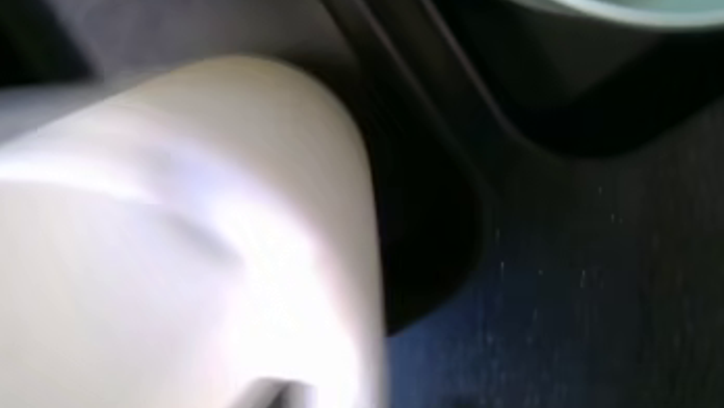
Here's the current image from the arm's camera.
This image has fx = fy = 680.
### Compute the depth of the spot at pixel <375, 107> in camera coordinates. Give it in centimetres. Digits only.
16.6

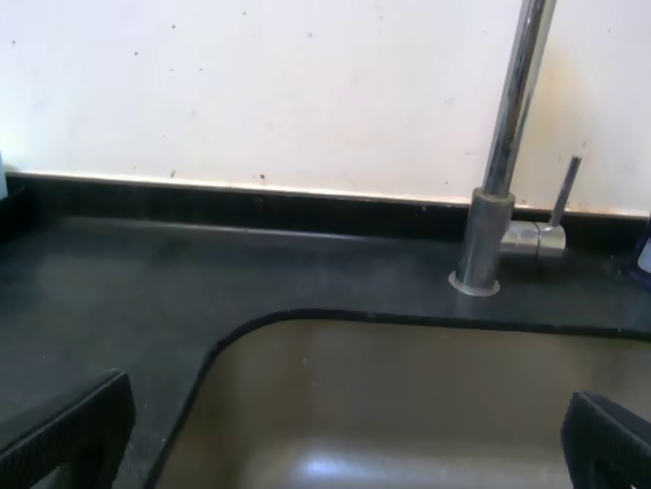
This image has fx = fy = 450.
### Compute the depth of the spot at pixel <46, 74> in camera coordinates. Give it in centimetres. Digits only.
45.5

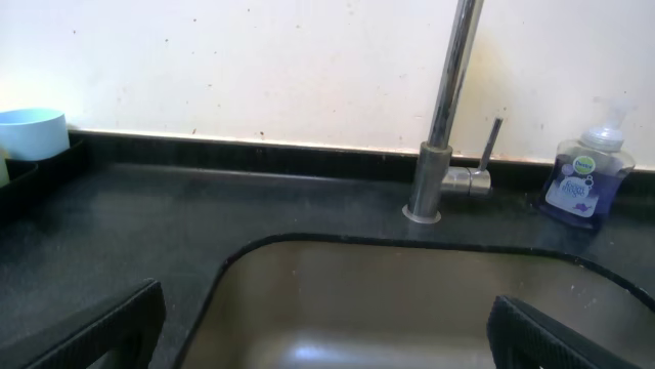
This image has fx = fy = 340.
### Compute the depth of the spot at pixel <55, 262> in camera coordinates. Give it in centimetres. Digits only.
32.1

